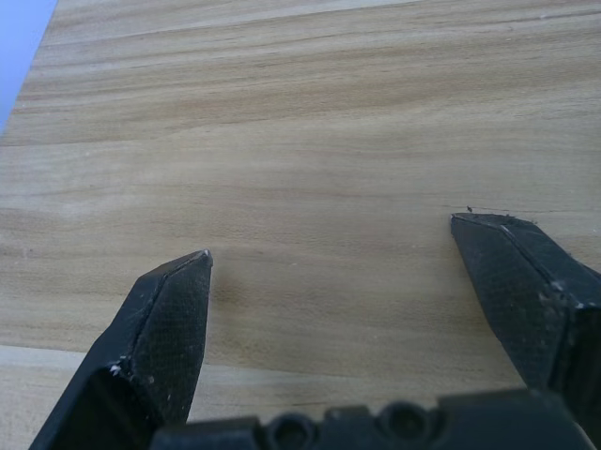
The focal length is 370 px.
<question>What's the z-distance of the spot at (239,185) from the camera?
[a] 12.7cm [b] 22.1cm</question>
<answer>[a] 12.7cm</answer>
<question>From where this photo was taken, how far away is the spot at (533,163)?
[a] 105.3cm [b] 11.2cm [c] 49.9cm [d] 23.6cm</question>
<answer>[b] 11.2cm</answer>
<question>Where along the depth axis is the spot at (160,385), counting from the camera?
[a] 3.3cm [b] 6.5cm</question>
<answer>[b] 6.5cm</answer>
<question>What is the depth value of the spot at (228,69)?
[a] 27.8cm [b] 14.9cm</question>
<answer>[b] 14.9cm</answer>
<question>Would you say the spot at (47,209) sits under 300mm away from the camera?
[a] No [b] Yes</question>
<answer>[b] Yes</answer>
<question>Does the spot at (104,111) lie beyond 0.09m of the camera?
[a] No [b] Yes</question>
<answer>[b] Yes</answer>
